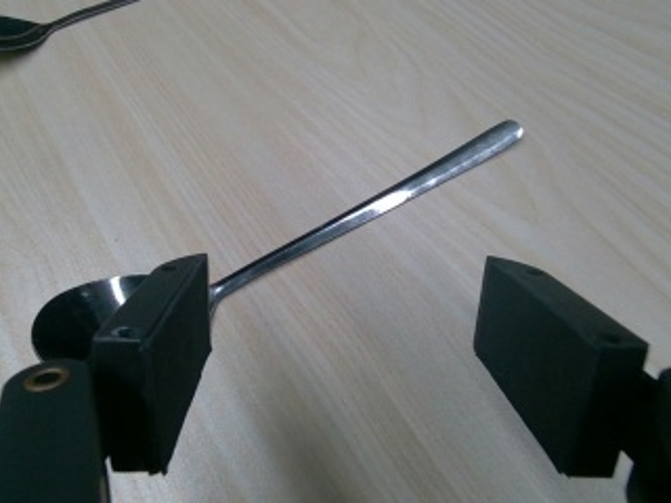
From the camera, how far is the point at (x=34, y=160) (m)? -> Estimated at 0.174 meters.
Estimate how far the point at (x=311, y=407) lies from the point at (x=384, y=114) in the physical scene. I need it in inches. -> Estimated: 4.8 inches.
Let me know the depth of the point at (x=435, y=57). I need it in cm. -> I'd say 20.9 centimeters.
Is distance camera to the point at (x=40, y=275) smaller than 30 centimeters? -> yes
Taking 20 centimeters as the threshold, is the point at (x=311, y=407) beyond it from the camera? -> no
